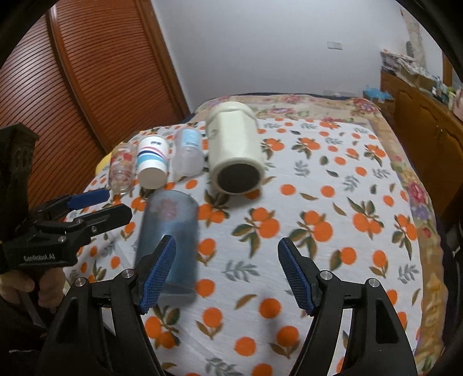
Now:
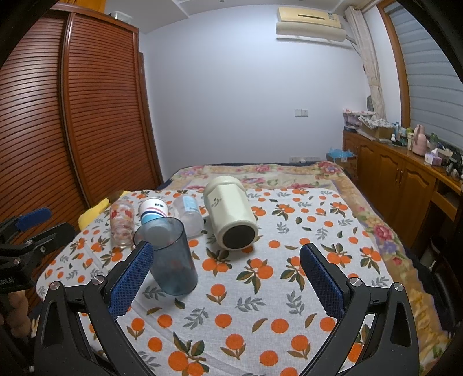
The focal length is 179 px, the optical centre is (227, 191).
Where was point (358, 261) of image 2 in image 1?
[390, 233]
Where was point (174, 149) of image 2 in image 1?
[199, 82]
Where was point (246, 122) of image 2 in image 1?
[274, 51]
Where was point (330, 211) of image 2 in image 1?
[365, 155]
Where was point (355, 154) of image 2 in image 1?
[393, 98]
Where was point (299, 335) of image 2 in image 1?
[289, 327]
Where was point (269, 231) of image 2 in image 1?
[284, 171]
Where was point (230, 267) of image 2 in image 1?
[227, 216]
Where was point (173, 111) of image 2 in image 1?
[193, 45]
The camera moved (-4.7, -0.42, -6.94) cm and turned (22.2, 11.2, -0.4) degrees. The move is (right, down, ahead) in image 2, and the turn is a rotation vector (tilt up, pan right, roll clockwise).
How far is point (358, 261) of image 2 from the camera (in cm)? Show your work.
In image 1: (390, 233)
Lens distortion: too large to triangulate
Depth by eye ≈ 22.1 cm
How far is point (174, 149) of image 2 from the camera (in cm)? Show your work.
In image 1: (199, 82)
Lens distortion: too large to triangulate
Depth by eye ≈ 240.7 cm
